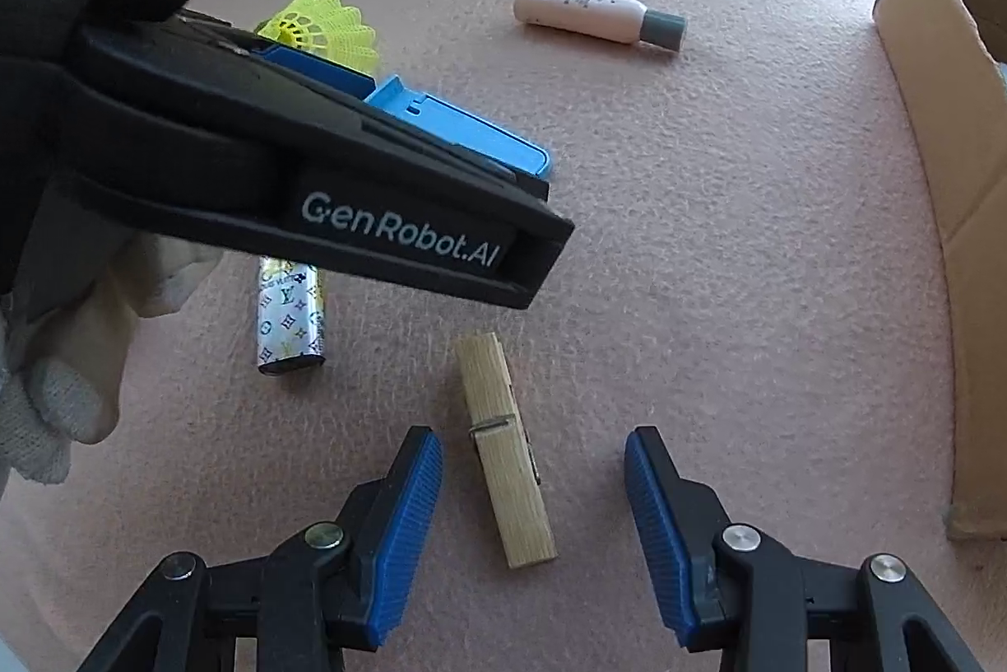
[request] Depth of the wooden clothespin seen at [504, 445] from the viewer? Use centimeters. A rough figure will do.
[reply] 12 centimeters
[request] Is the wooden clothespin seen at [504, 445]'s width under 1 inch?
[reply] yes
